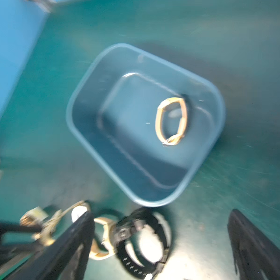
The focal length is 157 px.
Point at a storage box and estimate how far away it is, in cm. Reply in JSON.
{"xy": [78, 126], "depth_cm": 26.1}
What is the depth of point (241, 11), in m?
0.274
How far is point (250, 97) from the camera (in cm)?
23.3
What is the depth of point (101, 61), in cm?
27.3
